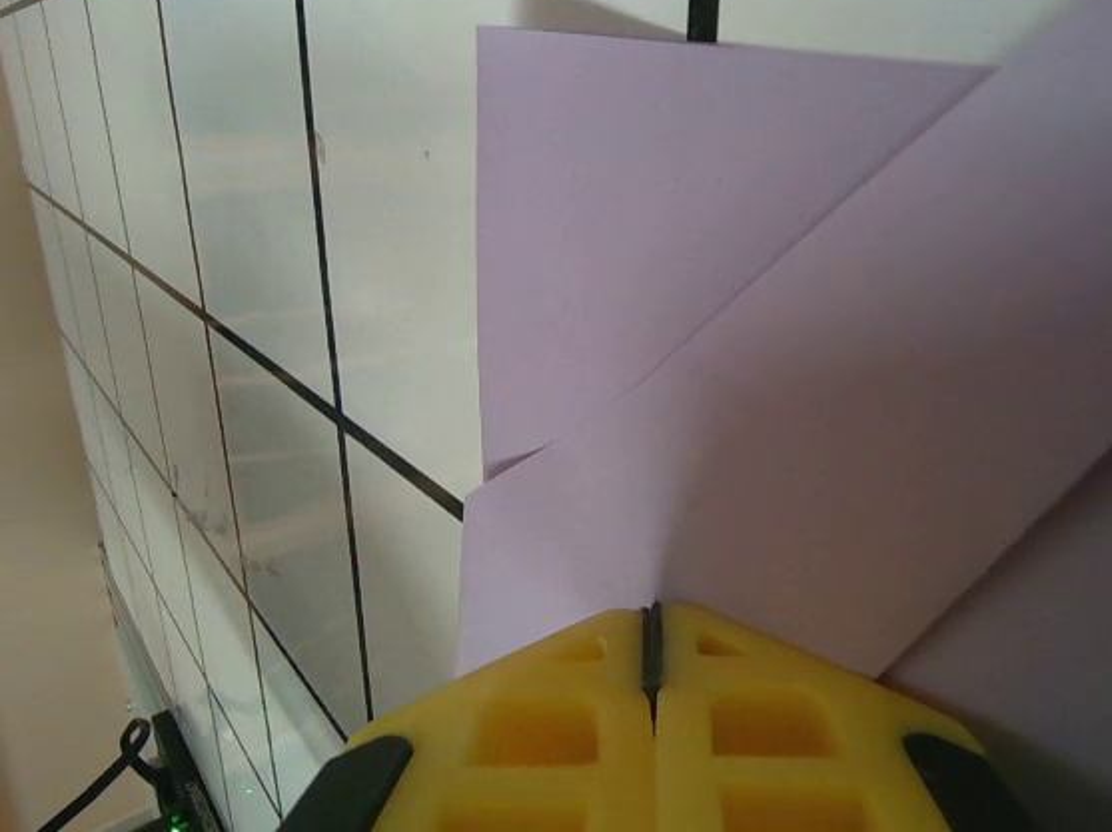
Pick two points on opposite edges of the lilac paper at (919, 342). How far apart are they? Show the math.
Real span ≈ 2.9 cm
Edges: (823, 223), (1051, 504)
Span in pixels = √((1051 − 823)² + (504 − 223)²) = 362 px
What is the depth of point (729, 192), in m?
0.076
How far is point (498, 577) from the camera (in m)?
0.124
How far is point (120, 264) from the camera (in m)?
0.323
